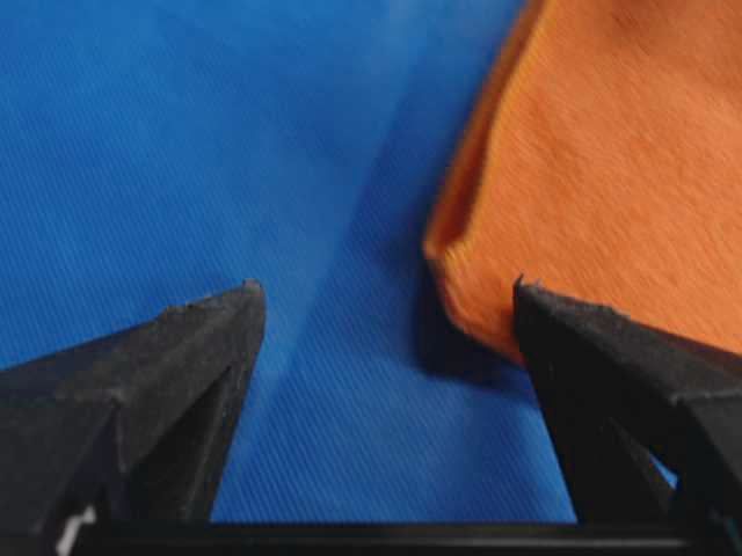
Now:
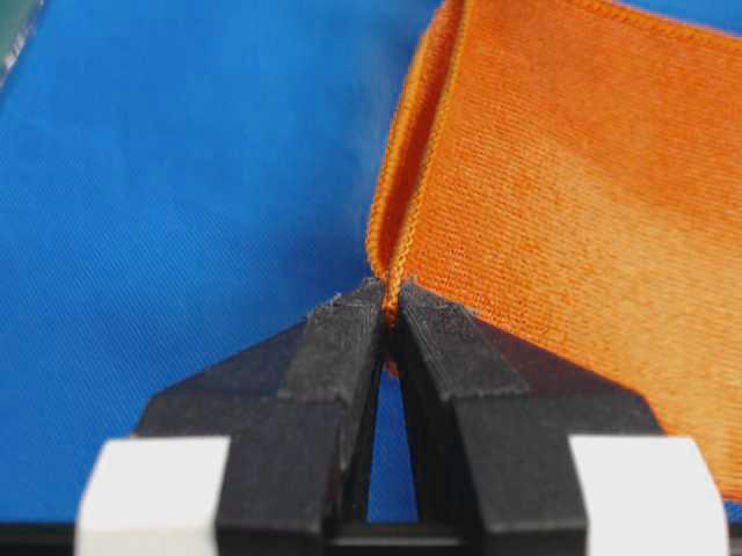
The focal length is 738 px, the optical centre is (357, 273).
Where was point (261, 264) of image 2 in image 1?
[248, 114]
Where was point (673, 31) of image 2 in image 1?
out of view
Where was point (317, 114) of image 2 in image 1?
out of view
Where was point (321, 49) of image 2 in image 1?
out of view
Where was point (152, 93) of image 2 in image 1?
out of view
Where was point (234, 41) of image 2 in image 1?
out of view
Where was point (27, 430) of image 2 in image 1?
out of view
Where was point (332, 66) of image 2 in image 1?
out of view
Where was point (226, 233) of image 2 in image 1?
[212, 71]
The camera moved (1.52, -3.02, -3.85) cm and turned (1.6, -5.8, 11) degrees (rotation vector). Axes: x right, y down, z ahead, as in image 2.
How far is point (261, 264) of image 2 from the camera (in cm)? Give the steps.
In image 1: (248, 114)
Lens distortion: small
Without the rotation = (248, 114) rotated by (-1.6, 5.8, -11) degrees = (298, 153)
Disparity in y = 153 - 264 = -111 px
Pixels from centre = 153 - 273 = -120 px
Depth = (focal length * move down - pixels from centre * move ahead) / disparity = (738 * (-3.02) - (-120) * (-3.85)) / (-111) = (-2228.76 - 462) / (-111) = -2690.76 / (-111) = 24.2 cm
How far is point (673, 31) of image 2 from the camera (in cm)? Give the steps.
In image 1: out of view, so can't triangulate
Depth ~ 23.3 cm
